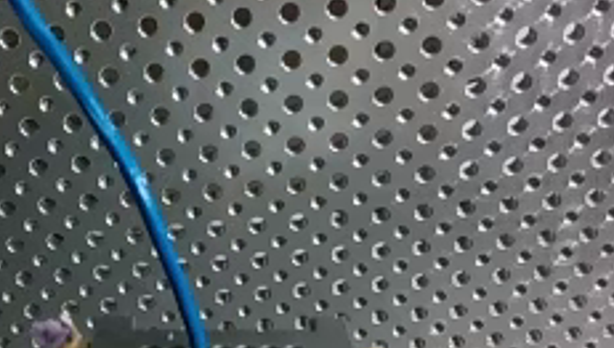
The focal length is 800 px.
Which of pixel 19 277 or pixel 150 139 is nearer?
pixel 150 139

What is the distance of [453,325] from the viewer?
0.426 meters

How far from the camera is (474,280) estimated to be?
0.416 m

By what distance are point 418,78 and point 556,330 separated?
16.4cm

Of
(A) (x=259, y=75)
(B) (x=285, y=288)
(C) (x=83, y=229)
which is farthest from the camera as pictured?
(B) (x=285, y=288)

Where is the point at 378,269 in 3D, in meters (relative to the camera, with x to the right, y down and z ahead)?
(0.036, 0.048, 0.407)

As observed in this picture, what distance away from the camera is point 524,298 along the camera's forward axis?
16.67 inches

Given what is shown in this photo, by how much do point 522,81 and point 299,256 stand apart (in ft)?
0.430

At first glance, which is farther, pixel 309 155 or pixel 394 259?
pixel 394 259

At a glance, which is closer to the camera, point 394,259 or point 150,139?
point 150,139

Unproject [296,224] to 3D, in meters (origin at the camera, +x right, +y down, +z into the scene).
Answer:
(-0.005, 0.025, 0.396)

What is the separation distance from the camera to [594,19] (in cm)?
36.5

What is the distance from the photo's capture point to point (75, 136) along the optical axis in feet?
1.183

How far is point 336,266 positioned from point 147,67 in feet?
0.448

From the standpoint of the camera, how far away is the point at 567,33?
367mm

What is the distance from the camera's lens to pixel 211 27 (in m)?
0.347

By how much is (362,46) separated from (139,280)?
0.157 meters

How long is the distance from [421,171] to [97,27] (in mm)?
164

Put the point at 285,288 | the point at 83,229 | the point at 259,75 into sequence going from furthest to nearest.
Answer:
the point at 285,288 → the point at 83,229 → the point at 259,75

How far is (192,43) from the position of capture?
34.9 cm

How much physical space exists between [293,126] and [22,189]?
0.436 feet

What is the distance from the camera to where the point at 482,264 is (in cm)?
41.3

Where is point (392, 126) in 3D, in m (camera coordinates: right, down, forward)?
(0.038, -0.021, 0.375)
